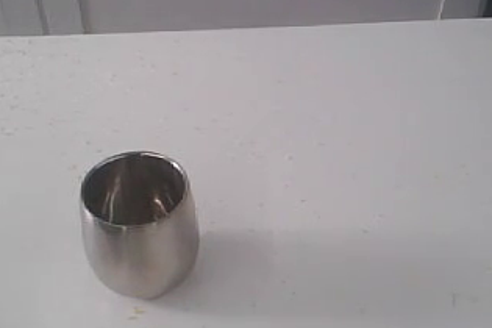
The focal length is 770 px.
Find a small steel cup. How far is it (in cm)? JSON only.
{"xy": [136, 203], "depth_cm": 50.3}
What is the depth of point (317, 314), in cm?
48.2
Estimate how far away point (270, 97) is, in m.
0.640
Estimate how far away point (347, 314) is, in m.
0.480
